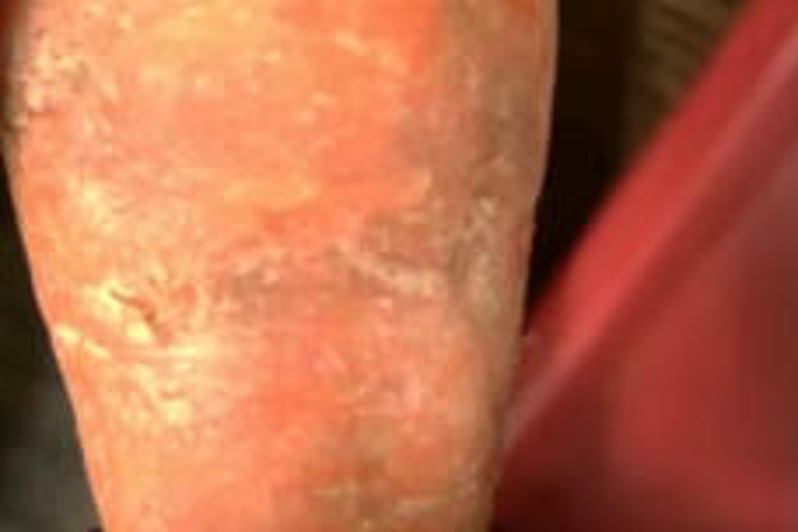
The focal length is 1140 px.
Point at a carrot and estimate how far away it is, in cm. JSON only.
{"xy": [274, 19], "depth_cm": 7.0}
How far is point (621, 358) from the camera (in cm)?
11.0
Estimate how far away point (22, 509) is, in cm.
12.3
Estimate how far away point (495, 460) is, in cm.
8.3
